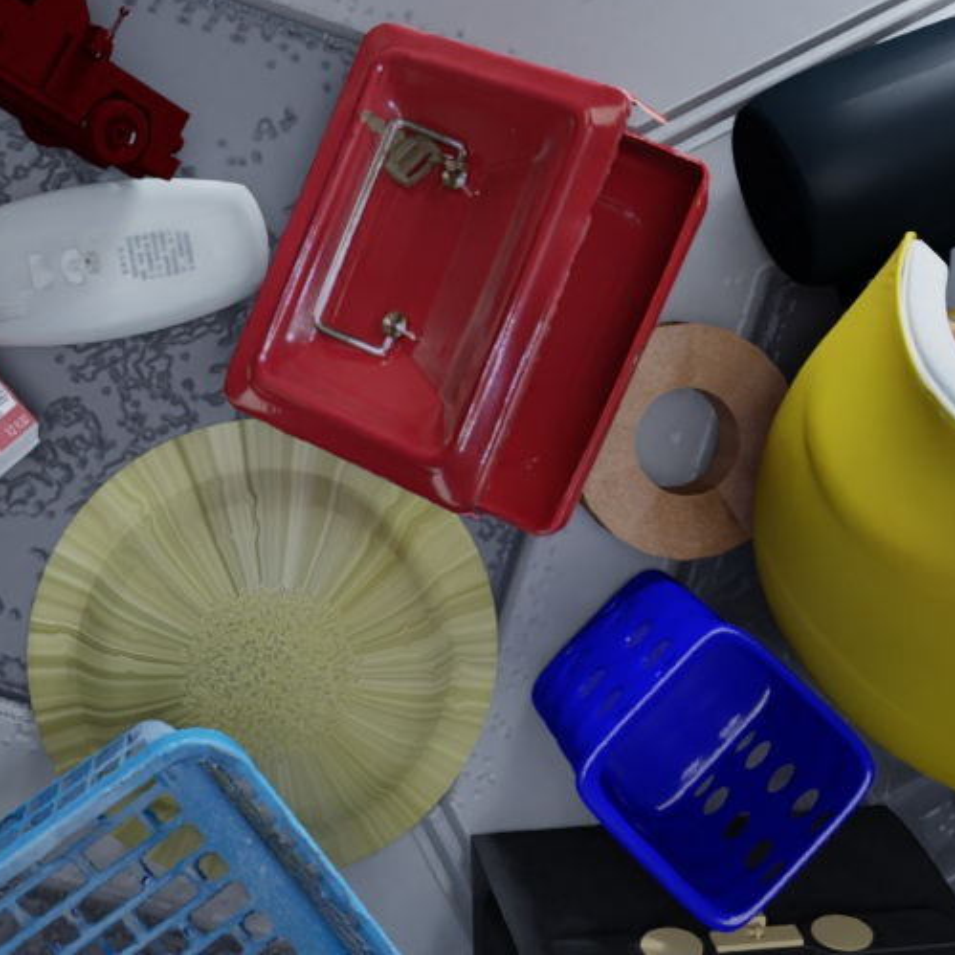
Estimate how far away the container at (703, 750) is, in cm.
66.2
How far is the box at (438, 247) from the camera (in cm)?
65.4
